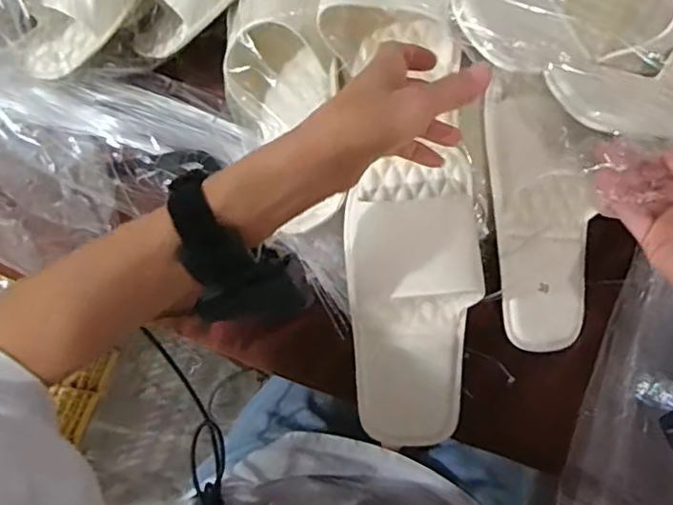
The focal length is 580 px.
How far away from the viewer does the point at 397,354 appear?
459 millimetres

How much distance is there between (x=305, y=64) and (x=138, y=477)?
1.09m

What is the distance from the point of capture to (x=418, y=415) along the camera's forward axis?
46.3 cm

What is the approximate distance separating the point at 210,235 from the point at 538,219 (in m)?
0.27

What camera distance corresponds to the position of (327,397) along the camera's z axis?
69.8 cm

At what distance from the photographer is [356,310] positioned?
45.5 centimetres

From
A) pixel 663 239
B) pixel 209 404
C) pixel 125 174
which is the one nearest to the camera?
pixel 663 239

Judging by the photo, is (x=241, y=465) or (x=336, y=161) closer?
(x=336, y=161)

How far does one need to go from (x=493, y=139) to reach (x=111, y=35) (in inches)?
13.54

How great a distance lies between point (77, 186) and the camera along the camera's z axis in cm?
53.2

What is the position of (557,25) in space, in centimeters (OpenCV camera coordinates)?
(17.8, -18.2, 46.9)

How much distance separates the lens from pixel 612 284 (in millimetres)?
474

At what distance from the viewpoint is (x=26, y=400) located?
304 millimetres

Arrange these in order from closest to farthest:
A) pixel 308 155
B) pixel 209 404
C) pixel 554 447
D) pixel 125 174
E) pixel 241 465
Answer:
pixel 308 155
pixel 554 447
pixel 125 174
pixel 241 465
pixel 209 404

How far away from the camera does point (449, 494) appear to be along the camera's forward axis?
635 mm

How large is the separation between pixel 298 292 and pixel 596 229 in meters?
0.27

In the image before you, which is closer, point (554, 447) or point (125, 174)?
point (554, 447)

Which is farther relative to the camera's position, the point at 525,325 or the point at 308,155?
the point at 525,325

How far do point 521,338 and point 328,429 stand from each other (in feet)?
1.00

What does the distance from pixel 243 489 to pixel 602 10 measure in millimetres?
586

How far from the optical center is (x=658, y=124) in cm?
40.5

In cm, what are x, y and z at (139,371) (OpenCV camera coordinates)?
(-44.7, 27.1, 132.3)

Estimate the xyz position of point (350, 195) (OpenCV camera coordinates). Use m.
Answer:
(0.011, -0.044, 0.453)
